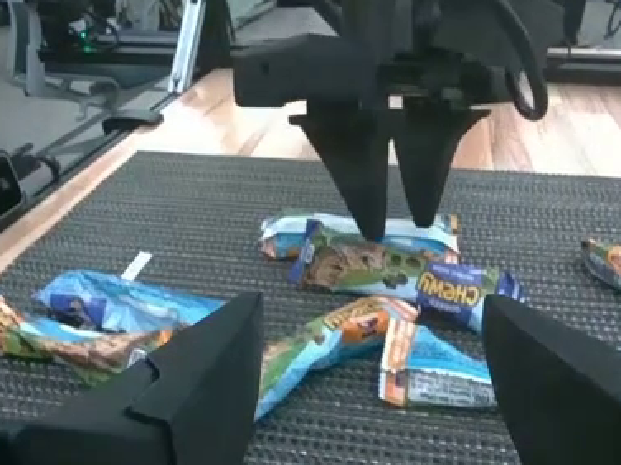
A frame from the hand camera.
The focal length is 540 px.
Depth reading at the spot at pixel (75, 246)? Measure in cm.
37.9 cm.
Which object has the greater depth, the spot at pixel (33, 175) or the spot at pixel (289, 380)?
The spot at pixel (33, 175).
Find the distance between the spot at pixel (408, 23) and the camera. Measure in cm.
25.5 cm.
